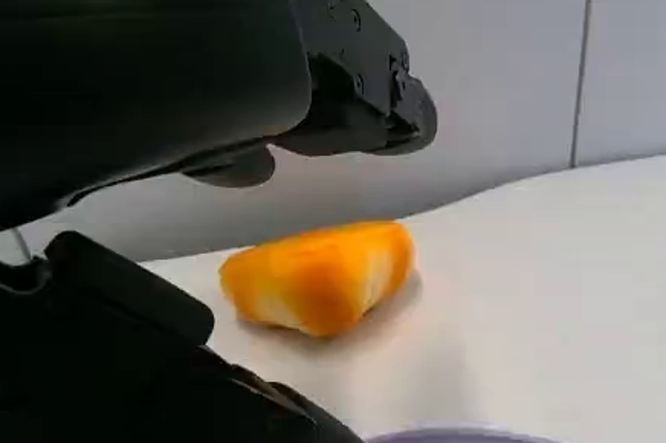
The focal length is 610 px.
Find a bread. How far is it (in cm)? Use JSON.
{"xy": [320, 274], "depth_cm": 28.5}
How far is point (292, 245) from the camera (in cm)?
30.3
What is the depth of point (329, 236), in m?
0.306
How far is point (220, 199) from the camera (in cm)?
43.0
